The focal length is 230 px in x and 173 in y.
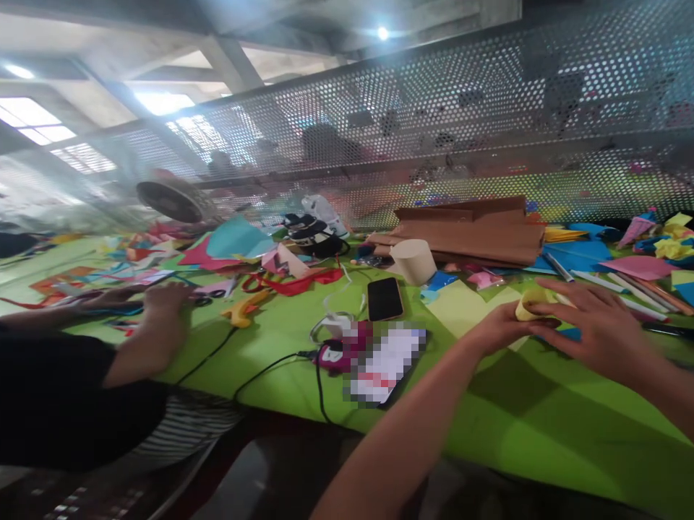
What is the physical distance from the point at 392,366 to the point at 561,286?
0.336 metres

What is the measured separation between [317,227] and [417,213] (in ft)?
0.945

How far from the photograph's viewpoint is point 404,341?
15.82 inches

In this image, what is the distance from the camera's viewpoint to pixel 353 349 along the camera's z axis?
438mm

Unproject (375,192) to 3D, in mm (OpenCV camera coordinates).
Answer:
(137, -450, 1185)

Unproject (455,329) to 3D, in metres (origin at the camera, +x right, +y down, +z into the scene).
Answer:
(0.180, 0.164, 0.368)

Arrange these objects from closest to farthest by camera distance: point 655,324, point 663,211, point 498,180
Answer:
point 655,324, point 663,211, point 498,180

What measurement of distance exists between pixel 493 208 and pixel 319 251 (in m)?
0.558

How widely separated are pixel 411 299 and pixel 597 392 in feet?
1.146

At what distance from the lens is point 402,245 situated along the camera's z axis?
1.566ft

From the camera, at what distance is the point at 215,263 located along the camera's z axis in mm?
930

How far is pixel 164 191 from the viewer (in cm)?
95.3

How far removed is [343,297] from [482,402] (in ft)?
1.261

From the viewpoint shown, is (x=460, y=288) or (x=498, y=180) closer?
(x=460, y=288)

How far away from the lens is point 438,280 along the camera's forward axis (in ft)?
1.566

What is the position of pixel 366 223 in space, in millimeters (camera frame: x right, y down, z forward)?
(69, -177, 880)

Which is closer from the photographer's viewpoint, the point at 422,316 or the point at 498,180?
the point at 422,316

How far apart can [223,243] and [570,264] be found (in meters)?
1.070

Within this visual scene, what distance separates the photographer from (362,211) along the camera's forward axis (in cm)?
98.9

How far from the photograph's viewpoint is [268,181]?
2.778 ft

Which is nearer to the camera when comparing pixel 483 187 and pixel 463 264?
pixel 463 264

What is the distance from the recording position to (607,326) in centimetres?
15.1

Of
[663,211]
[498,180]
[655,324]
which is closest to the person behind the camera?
[655,324]
